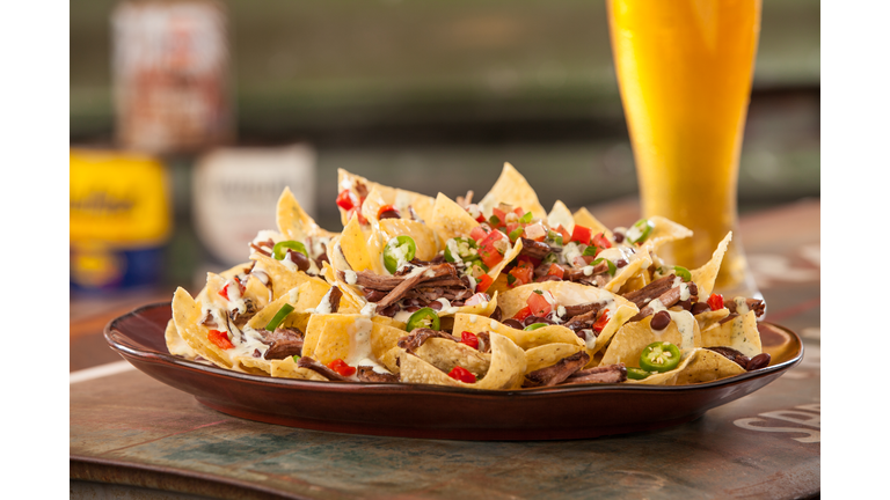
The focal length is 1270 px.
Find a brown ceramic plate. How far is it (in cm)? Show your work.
Pixel: (436, 402)
Edges: (106, 338), (789, 367)
Size in pixels = sqrt((789 - 106)^2 + (367 - 338)^2) = 684 px
Actual size ≈ 30.0 cm
Distance from the camera = focal length * actual size / size in pixels = 1270 * 30.0 / 684 = 55.7 cm
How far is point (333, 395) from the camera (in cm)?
54.4
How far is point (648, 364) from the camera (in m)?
0.58
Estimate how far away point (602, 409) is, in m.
0.55
